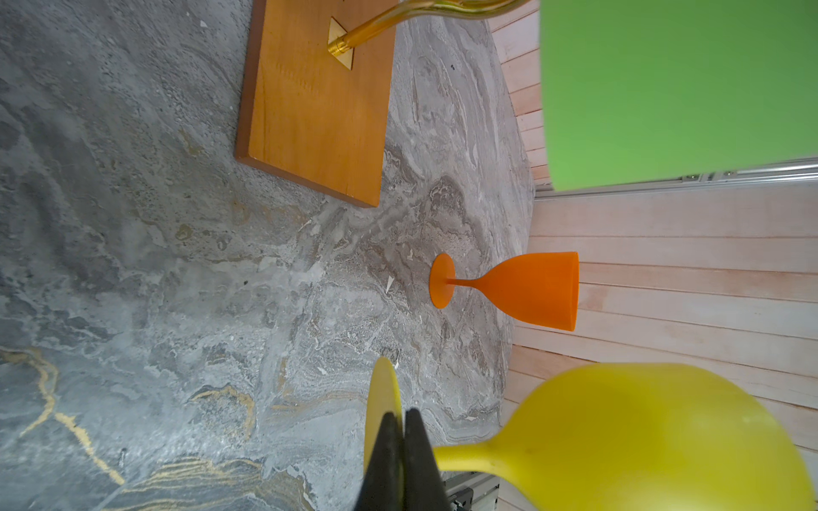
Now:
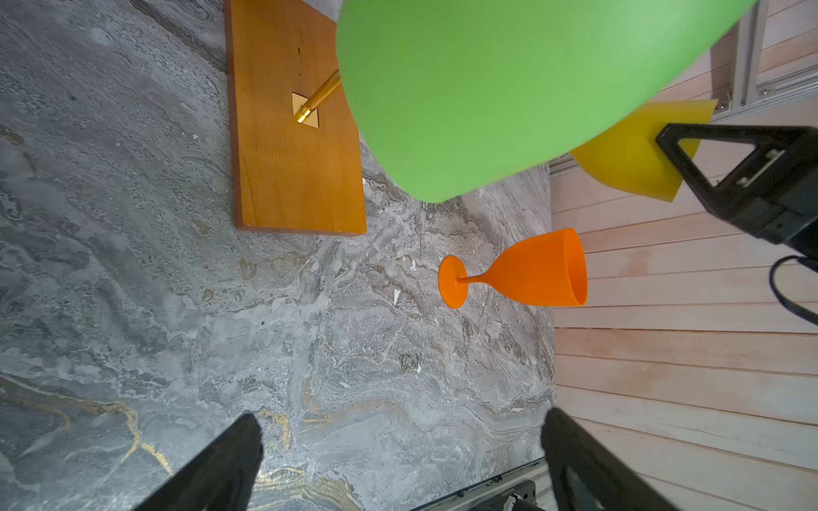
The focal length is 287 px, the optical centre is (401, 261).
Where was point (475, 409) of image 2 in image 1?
[437, 414]
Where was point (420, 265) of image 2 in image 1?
[416, 256]
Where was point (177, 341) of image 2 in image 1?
[133, 284]
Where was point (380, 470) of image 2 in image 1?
[341, 469]
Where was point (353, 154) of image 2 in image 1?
[380, 114]
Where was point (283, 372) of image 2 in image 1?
[259, 346]
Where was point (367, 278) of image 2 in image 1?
[365, 257]
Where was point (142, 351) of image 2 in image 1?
[78, 287]
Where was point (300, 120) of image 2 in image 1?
[334, 54]
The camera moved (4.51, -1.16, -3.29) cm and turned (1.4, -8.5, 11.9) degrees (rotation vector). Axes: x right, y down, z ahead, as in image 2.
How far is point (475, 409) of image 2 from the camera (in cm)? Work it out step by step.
Match in image 1: (437, 414)
Lens distortion: small, but non-square pixels can throw off triangulation
Depth: about 43.3 cm
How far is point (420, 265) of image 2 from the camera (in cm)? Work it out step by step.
Match in image 1: (416, 256)
Lens distortion: small
With the camera's turn undone = (416, 256) rotated by (-1.4, 8.5, -11.9) degrees = (458, 255)
Parallax in x = 458 - 420 = 38 px
Pixels from centre = 458 - 401 = 57 px
Depth = (focal length * move right - pixels from centre * move ahead) / parallax = (287 * 4.51 - 57 * (-3.29)) / 38 = (1294.37 - (-187.53)) / 38 = 1481.9 / 38 = 39.0 cm
